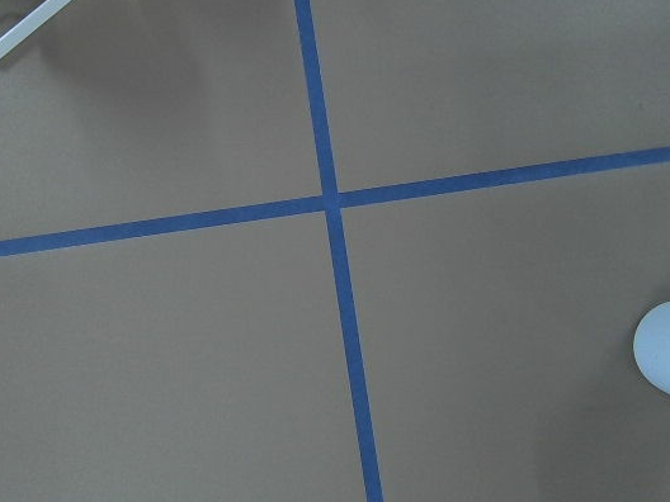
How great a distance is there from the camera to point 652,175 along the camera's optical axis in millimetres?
385

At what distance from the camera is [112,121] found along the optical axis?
0.376 meters

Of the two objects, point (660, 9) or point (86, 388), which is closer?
point (86, 388)

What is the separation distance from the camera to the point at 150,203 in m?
0.374

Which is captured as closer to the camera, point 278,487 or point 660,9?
point 278,487

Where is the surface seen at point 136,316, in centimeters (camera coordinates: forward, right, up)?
(36.9, -12.6, -4.1)

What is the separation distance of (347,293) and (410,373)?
0.211 feet

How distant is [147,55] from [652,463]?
1.354ft

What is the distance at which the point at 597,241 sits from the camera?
1.251 feet

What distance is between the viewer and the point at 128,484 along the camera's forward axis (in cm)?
36.3

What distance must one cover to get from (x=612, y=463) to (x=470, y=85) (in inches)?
10.05

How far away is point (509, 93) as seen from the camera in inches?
15.14

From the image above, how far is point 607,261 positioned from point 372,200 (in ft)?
0.504

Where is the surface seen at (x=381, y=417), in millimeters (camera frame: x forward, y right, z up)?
(371, 29, -105)

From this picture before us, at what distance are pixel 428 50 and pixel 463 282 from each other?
151 millimetres

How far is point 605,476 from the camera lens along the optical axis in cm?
37.3

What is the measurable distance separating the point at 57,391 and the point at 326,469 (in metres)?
0.177

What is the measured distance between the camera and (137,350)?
36.8 centimetres

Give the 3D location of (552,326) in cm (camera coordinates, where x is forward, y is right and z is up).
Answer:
(37.8, 13.7, -4.8)

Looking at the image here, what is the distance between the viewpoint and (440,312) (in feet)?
1.232
